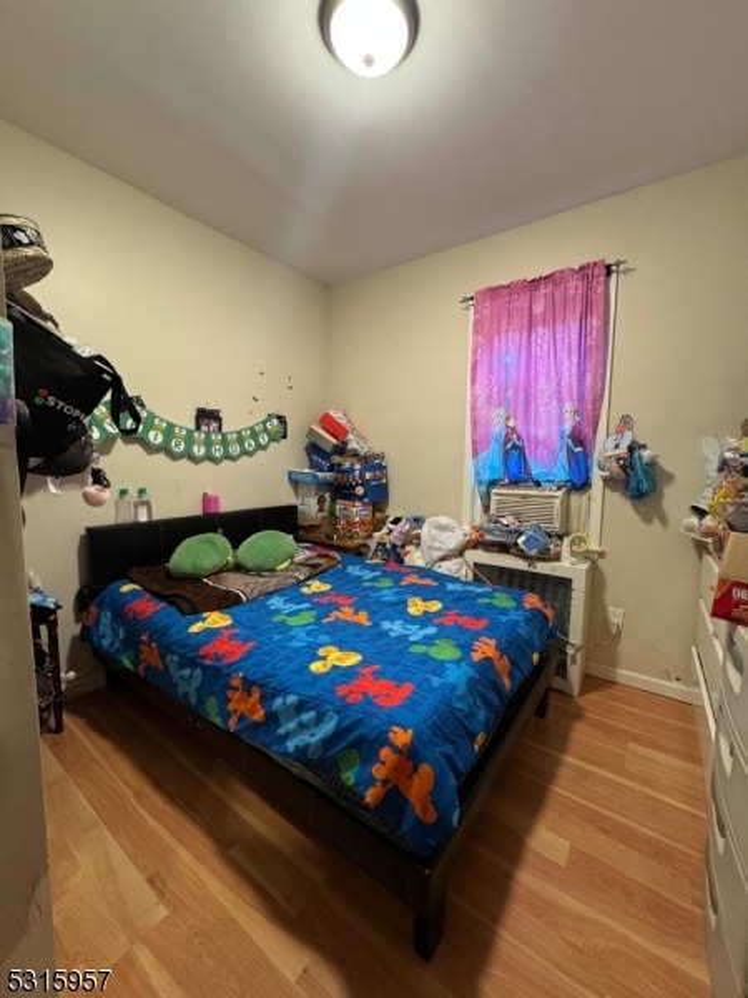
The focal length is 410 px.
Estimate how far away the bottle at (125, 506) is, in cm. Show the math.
Opposite edges: (123, 488), (124, 523)
Physical size ≈ 20.5 cm
Size in the image = sqrt((124 - 123)^2 + (523 - 488)^2) = 35 px
Depth = focal length * physical size / size in the image = 410 * 20.5 / 35 = 240.1 cm
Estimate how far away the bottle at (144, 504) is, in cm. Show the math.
Opposite edges: (141, 487), (144, 521)
Physical size ≈ 20.5 cm
Size in the image = sqrt((144 - 141)^2 + (521 - 487)^2) = 34 px
Depth = focal length * physical size / size in the image = 410 * 20.5 / 34 = 247.2 cm
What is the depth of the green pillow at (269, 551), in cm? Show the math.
Opposite edges: (235, 555), (297, 547)
Physical size ≈ 37.1 cm
Size in the image = sqrt((297 - 235)^2 + (555 - 547)^2) = 63 px
Depth = focal length * physical size / size in the image = 410 * 37.1 / 63 = 241.4 cm
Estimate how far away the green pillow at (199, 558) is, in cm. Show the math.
Opposite edges: (166, 567), (233, 548)
Physical size ≈ 37.9 cm
Size in the image = sqrt((233 - 166)^2 + (567 - 548)^2) = 70 px
Depth = focal length * physical size / size in the image = 410 * 37.9 / 70 = 222.0 cm
